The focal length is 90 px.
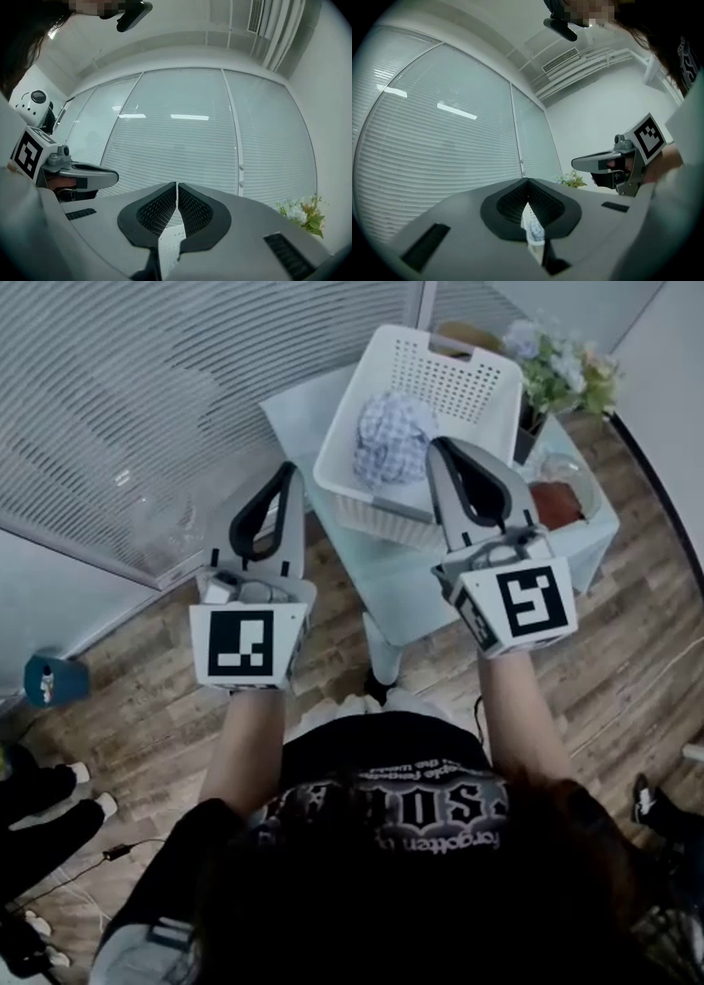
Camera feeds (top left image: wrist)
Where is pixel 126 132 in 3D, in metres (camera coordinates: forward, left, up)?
(0.723, 0.420, 0.065)

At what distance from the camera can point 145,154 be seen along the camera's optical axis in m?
0.630

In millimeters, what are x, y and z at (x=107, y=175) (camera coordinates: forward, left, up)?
(135, 122, -64)

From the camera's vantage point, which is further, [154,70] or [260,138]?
[154,70]

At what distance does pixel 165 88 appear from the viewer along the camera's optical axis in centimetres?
86.4

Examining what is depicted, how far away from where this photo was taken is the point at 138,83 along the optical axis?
0.984 m

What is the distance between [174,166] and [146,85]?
3.114 ft

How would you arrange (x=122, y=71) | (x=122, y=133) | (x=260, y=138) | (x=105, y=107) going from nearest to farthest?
(x=260, y=138) → (x=122, y=133) → (x=105, y=107) → (x=122, y=71)

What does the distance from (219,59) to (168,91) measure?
41.94 inches

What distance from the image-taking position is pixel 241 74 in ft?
2.764

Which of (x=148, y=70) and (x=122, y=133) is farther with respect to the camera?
(x=148, y=70)

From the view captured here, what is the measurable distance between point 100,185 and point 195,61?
155.5cm

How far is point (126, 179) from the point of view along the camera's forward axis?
0.579m

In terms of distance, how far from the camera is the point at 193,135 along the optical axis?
0.636 metres

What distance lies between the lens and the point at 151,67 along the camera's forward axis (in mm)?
1091

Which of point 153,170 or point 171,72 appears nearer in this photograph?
point 153,170

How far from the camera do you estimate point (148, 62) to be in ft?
3.890

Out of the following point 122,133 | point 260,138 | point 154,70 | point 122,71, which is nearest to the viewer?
point 260,138

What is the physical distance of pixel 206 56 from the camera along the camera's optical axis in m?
1.076

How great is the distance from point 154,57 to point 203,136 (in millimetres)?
1697

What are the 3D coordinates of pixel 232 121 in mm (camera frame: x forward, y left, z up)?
(629, -442, 147)

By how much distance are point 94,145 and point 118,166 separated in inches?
15.70

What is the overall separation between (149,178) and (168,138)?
31.1 cm
